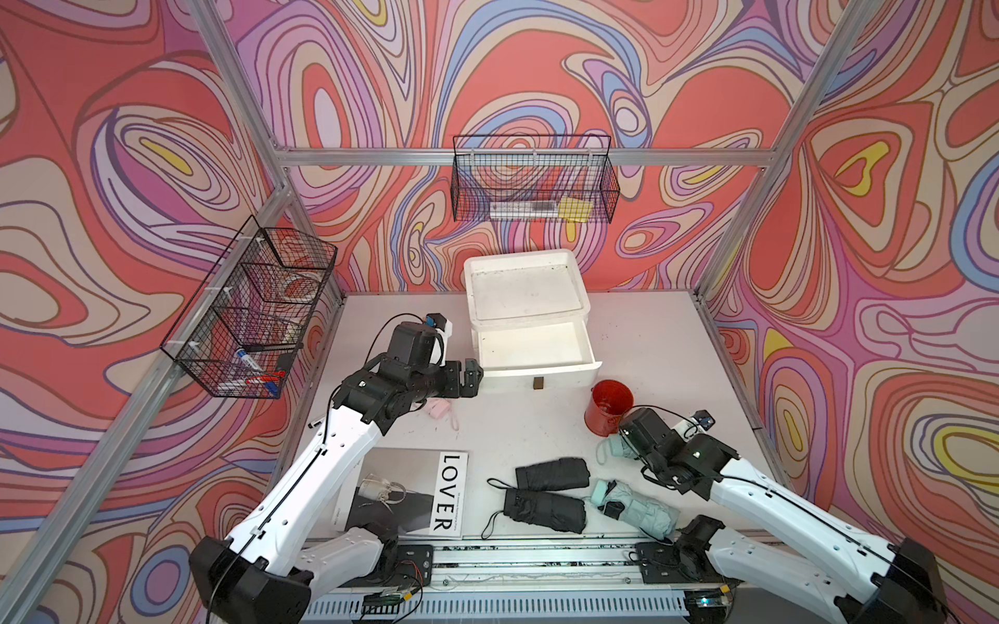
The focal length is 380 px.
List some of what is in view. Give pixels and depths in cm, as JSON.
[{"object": "LOVER magazine", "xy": [420, 492], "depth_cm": 80.6}, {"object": "yellow sponge in basket", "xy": [570, 207], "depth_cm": 92.6}, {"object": "clear box in basket", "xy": [527, 209], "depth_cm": 82.8}]
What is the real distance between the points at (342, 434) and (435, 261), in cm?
79.3
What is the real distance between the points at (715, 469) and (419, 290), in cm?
97.1
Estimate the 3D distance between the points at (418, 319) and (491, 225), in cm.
53.5
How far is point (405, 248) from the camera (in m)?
1.144
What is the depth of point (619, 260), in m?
1.180
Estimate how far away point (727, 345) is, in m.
1.149
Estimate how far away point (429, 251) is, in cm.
114.9
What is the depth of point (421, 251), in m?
1.153
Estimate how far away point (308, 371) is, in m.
1.088
